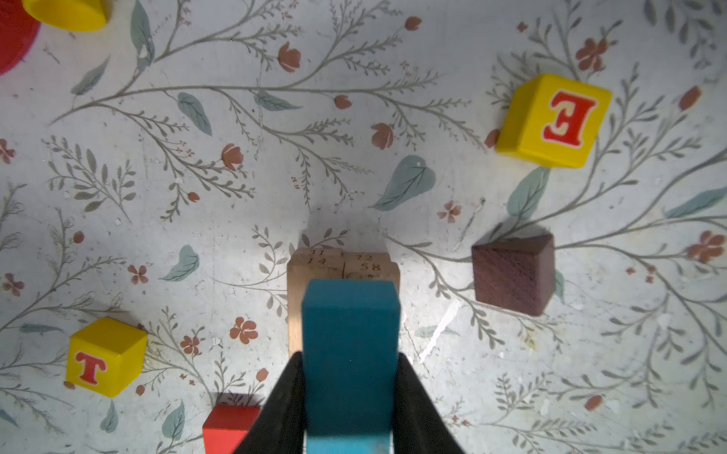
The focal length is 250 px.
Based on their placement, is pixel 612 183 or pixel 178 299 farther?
pixel 178 299

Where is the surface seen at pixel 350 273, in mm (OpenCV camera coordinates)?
(0, 21, 109)

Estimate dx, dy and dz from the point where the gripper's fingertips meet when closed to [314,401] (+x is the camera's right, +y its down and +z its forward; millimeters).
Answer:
(-11, 3, -13)

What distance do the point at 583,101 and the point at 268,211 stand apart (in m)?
0.146

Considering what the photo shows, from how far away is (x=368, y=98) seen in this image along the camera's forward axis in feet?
0.401

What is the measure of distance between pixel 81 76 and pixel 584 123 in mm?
235

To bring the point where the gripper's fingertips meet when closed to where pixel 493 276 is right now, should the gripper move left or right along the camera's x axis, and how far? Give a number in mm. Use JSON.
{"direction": "right", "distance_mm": 72}

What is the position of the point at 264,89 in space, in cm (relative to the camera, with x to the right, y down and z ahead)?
(-4.2, -6.1, 12.5)

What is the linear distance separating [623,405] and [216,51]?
0.920ft

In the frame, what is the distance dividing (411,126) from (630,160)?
10.5 centimetres

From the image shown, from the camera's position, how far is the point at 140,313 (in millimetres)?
154

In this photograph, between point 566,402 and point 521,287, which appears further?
point 566,402

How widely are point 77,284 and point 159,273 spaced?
0.055 meters

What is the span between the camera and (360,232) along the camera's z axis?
135 millimetres

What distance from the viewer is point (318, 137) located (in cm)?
12.7

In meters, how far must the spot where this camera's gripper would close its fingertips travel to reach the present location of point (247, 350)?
0.088

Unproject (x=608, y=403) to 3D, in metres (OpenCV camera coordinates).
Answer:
(0.146, 0.096, 0.144)

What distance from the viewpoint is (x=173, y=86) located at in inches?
5.01

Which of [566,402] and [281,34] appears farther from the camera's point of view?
[566,402]

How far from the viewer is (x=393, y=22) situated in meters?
0.116

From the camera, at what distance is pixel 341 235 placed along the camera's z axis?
0.136 metres

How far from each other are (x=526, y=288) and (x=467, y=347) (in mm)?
49

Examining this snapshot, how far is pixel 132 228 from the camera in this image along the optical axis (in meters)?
0.143

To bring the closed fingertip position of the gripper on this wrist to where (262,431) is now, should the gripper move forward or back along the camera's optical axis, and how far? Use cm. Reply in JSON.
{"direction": "back", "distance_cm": 3.4}

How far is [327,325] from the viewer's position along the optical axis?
0.249 feet
